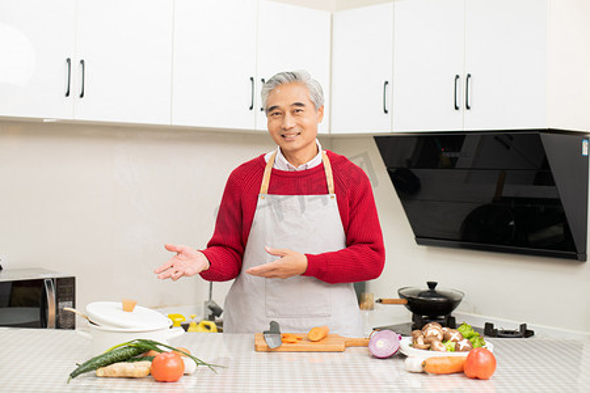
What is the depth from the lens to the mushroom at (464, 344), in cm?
150.0
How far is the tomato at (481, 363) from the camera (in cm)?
140.0
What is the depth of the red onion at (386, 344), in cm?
155.6
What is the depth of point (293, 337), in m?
1.656
